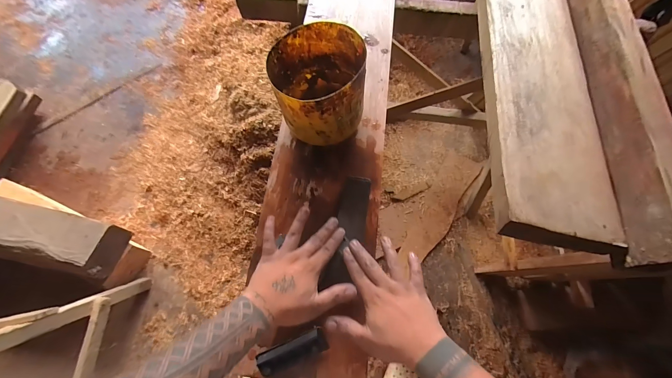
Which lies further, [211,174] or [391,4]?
[211,174]

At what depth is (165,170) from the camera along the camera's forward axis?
1.551 metres

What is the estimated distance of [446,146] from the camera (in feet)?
5.593

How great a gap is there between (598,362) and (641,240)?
1.228m

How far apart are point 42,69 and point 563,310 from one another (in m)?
3.197

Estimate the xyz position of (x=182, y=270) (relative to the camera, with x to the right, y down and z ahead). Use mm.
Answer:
(-737, 389, 1392)

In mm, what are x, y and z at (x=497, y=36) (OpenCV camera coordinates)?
(410, -388, 741)

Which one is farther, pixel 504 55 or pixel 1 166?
pixel 1 166

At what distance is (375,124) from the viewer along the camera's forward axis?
624 millimetres

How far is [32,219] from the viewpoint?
121.0cm

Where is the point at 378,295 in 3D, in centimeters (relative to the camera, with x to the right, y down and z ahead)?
(6.2, 15.6, 42.5)

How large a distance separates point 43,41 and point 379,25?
243.5 centimetres

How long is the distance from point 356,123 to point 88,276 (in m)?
1.214

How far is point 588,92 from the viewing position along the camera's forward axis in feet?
2.292

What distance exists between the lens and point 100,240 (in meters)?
1.128

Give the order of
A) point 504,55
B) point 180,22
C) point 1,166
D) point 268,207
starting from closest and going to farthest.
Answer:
1. point 268,207
2. point 504,55
3. point 1,166
4. point 180,22

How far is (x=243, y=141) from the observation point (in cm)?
140.5

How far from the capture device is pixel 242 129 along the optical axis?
139.7cm

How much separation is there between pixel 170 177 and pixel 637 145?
5.786 ft

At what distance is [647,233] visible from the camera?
53.2 cm

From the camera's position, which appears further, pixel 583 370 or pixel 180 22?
pixel 180 22

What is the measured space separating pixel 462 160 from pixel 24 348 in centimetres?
229.6

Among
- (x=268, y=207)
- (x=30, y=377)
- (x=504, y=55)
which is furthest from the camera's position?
(x=30, y=377)
